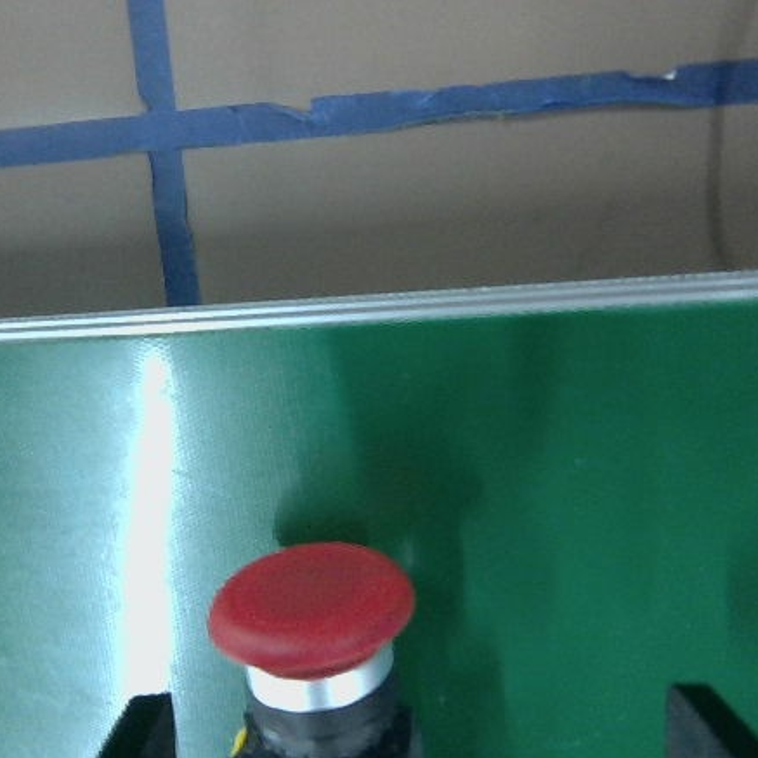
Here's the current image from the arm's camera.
the red button span across:
3.8 cm
camera range to the red button:
14.7 cm
